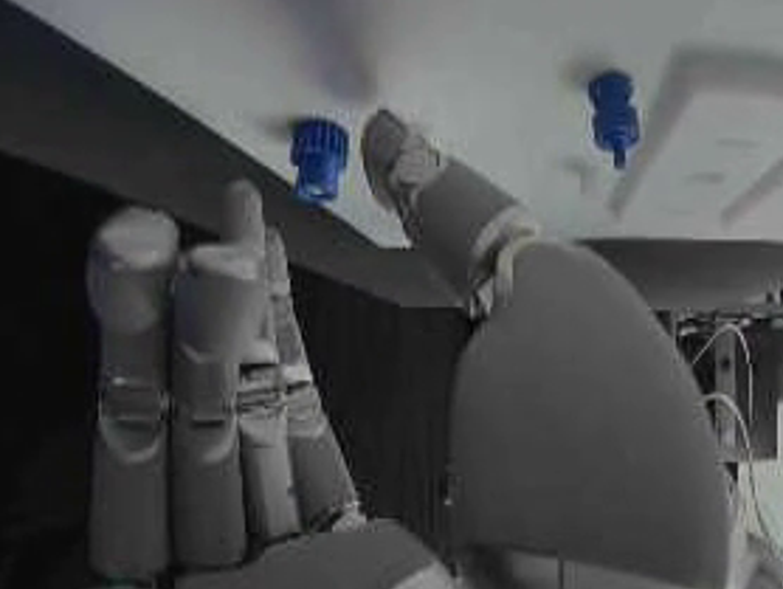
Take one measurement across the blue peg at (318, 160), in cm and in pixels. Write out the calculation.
Actual span ≈ 2.1 cm
Endpoints: (291, 160), (347, 160)
Span in pixels = 347 - 291 = 56 px
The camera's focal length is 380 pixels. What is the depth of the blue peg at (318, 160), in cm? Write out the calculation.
Depth = focal length × actual span / span in pixels = 380 × 2.1 / 56 = 14.2 cm
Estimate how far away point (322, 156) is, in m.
0.133
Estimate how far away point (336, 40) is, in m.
0.096
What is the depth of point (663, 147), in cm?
10.5
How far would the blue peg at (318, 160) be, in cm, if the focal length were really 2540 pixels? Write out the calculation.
Depth = focal length × actual span / span in pixels = 2540 × 2.1 / 56 = 95.2 cm
